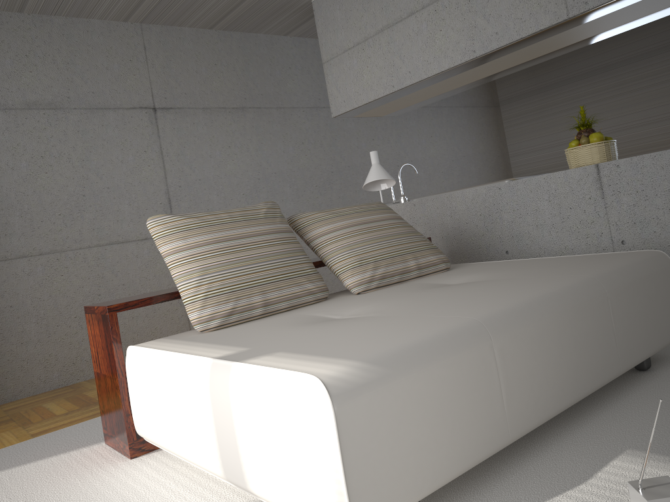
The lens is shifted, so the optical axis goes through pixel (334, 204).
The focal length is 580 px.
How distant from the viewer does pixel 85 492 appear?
2.37 meters

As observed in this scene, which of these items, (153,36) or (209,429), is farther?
(153,36)

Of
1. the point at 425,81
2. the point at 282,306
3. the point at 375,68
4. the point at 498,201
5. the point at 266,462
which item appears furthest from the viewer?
the point at 375,68

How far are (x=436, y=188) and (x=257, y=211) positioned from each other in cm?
492

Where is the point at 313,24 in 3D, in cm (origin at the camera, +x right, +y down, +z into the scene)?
(-24, -198, 636)

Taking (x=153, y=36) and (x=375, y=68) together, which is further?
(x=153, y=36)

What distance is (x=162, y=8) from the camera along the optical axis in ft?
17.4

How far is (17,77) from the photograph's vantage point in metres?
4.81

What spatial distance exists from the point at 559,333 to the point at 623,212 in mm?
1786

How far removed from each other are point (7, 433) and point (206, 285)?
189 cm

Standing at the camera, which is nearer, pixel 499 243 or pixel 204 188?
pixel 499 243

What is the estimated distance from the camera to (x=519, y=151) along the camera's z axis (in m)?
8.74

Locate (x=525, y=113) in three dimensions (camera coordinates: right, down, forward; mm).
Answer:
(2833, -1359, 8591)

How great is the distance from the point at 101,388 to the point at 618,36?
7.29 m

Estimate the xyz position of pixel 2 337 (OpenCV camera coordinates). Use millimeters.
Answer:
(-2581, 1031, 4486)

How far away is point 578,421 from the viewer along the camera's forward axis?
7.28ft

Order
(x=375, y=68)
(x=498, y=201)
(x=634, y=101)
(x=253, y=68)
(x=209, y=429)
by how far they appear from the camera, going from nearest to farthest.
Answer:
1. (x=209, y=429)
2. (x=498, y=201)
3. (x=375, y=68)
4. (x=253, y=68)
5. (x=634, y=101)

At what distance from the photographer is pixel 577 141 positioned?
4.06 metres

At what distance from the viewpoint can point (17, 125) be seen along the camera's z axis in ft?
15.6

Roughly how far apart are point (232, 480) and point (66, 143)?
390 cm

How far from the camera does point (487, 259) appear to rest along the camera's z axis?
4.40m

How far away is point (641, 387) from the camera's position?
8.10 feet

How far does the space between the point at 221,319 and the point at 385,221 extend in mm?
1275
